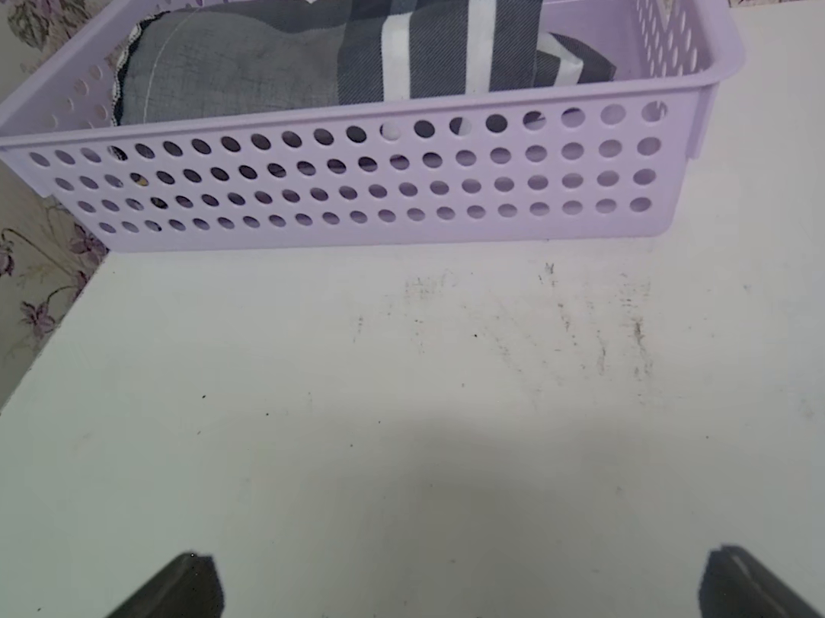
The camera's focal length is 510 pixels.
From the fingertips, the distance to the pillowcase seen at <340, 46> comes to 10 inches.
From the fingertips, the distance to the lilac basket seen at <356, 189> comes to 7 inches.
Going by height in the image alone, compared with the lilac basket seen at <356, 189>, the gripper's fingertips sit lower.
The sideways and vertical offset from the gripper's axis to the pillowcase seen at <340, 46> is 3 inches left and 3 inches up.
